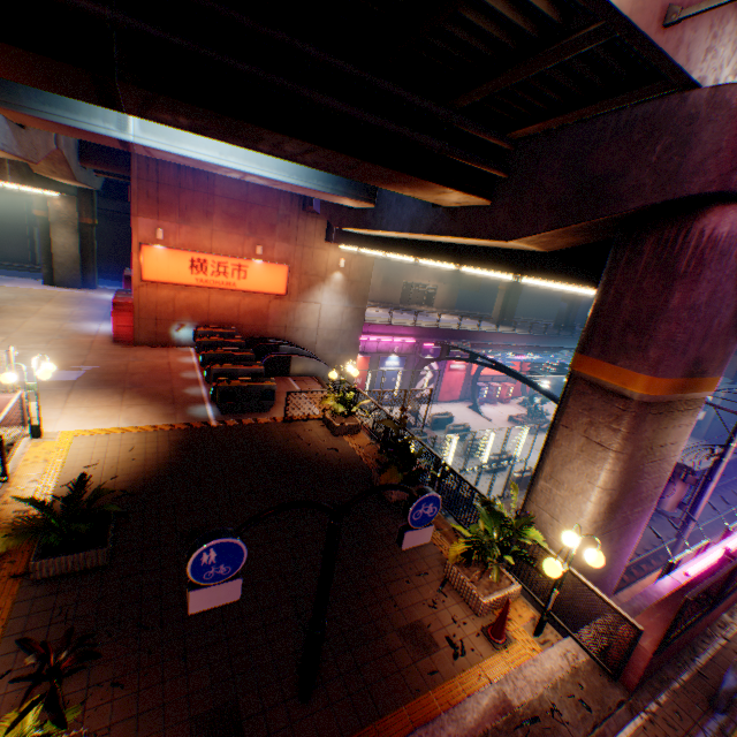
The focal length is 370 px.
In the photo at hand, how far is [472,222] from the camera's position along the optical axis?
8.95 metres

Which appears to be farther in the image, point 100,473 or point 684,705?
point 100,473

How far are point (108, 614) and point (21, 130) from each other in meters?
11.7

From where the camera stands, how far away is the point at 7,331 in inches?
649

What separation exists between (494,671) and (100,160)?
23.8 meters

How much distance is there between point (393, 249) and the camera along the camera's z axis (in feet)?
47.5

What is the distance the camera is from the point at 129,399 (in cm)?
1254

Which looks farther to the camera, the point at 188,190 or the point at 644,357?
the point at 188,190

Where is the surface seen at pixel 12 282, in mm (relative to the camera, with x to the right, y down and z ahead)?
(-24165, -5817, 24984)

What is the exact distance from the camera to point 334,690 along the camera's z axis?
5.37 m

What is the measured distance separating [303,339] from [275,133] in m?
15.9

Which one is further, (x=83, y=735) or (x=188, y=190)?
(x=188, y=190)

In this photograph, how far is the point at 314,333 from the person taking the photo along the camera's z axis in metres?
21.9

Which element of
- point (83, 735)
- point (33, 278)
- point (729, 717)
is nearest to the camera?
point (83, 735)

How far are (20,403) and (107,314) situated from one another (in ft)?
45.8

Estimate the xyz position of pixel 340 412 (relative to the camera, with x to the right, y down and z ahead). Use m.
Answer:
(-0.99, 1.56, 12.93)

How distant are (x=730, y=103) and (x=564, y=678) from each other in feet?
29.3

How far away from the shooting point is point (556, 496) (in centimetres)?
779

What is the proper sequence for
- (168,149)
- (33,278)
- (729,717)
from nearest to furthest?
(729,717), (168,149), (33,278)

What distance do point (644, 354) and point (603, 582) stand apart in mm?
5971

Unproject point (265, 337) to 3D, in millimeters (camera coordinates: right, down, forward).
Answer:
(-5686, -1683, 20328)

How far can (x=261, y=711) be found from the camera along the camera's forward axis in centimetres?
499

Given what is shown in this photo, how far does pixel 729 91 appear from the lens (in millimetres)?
4988
